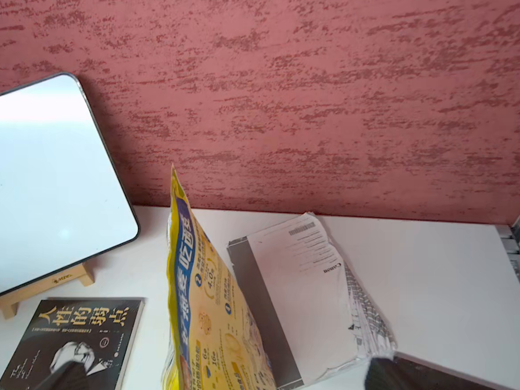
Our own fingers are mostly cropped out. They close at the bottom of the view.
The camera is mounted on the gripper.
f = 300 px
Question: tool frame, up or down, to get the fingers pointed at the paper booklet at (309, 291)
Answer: down

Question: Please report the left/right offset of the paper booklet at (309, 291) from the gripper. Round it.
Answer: right by 14 cm

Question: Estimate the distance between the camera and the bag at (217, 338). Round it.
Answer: ~30 cm

